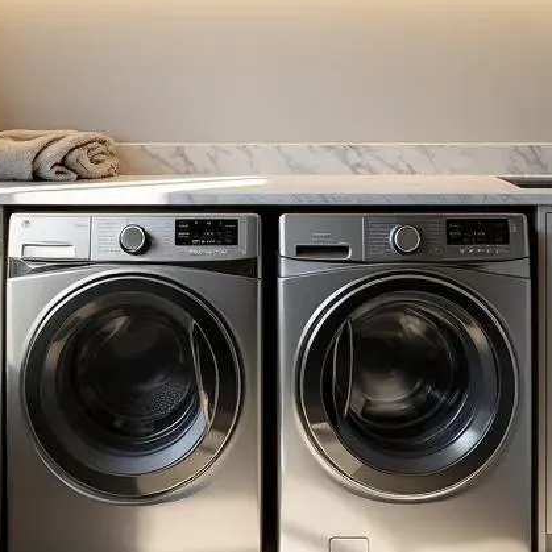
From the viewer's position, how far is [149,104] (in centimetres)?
370

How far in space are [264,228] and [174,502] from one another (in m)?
0.68

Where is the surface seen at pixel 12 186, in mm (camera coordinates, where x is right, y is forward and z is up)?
(-654, 3218, 222)

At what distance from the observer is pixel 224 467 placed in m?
3.15

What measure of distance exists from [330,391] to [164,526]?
50 centimetres

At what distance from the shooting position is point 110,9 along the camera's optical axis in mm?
3667

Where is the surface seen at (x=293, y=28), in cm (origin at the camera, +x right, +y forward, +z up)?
(5, 368, 71)

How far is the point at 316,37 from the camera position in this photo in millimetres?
3687

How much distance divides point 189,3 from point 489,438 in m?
1.48

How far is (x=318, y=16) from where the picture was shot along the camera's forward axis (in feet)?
12.1

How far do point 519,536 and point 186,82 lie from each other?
152 centimetres

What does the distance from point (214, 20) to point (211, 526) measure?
4.64 ft

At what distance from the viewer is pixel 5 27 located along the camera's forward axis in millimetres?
3672

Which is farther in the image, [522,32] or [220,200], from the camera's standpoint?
[522,32]

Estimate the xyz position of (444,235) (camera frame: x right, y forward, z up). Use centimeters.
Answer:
(39, 306, 10)

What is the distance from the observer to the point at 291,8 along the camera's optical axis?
3.68m

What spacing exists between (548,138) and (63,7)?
1447mm

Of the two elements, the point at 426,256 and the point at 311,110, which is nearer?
the point at 426,256

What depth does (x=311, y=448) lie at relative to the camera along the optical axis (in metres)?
3.14

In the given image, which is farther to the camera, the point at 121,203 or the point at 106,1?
the point at 106,1

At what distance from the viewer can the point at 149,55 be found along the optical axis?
12.1 ft
